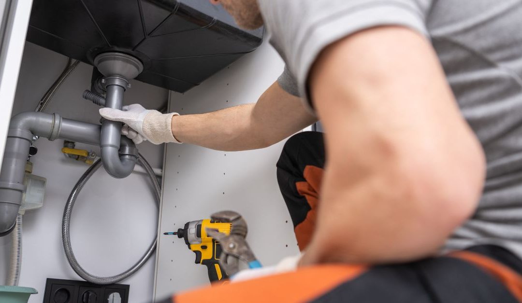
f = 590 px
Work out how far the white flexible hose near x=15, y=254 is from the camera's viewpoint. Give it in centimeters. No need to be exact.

132

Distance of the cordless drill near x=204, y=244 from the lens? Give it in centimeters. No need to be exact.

138

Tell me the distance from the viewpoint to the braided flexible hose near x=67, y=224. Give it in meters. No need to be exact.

1.42

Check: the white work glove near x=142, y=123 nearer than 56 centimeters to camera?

no

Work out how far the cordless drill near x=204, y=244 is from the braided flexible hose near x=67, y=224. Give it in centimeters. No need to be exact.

34

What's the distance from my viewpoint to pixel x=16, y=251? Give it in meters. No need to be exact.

1.32

